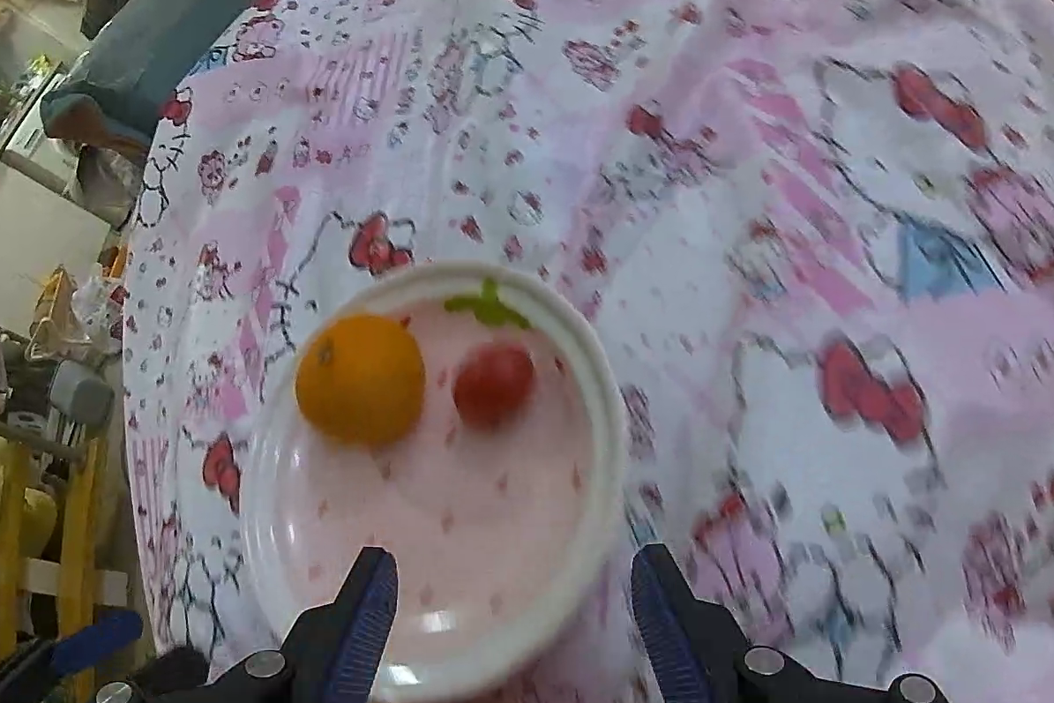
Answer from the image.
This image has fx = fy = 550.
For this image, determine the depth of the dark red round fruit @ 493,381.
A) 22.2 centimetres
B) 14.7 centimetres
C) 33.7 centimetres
A
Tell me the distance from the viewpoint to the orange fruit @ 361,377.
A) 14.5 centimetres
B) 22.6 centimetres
B
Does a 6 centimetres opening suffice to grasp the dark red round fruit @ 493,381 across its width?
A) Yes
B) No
A
